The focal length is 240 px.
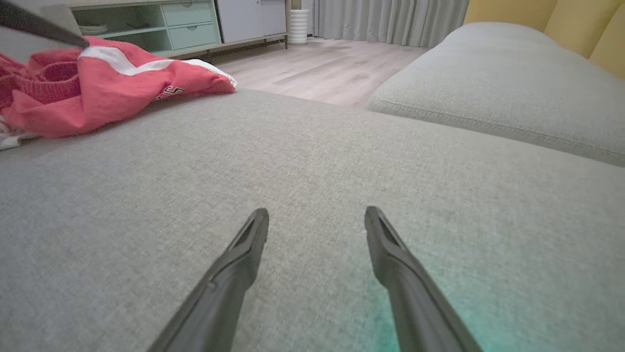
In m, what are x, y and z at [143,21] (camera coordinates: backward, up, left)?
(-1.696, 1.275, 1.241)

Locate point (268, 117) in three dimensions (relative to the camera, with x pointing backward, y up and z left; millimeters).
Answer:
(-254, 83, 47)

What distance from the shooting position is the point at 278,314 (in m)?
0.095

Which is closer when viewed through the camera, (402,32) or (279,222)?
(279,222)

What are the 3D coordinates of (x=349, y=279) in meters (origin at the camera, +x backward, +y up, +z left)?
(-0.106, -0.037, -0.016)

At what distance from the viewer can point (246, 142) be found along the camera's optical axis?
0.205 metres

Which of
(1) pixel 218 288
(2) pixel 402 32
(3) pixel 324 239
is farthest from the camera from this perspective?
(2) pixel 402 32

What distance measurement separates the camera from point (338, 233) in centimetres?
12.5

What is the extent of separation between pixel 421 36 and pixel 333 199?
3564 millimetres

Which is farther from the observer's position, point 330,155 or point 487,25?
point 487,25

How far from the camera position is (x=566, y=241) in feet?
0.397

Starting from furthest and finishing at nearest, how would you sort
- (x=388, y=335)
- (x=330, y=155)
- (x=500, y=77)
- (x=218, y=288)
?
(x=500, y=77), (x=330, y=155), (x=388, y=335), (x=218, y=288)

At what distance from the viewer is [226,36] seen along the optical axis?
79.51 inches

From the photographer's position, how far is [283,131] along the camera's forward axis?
222 mm

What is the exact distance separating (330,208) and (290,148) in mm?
76

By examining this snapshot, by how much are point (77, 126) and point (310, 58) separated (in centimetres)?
242.8

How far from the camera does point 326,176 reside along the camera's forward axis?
0.164 m

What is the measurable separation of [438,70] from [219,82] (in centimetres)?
45.5

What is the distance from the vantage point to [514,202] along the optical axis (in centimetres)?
14.5

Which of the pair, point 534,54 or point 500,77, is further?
point 534,54

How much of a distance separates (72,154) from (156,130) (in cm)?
6.9

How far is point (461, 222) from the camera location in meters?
0.131

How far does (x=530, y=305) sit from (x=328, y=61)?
244.7cm
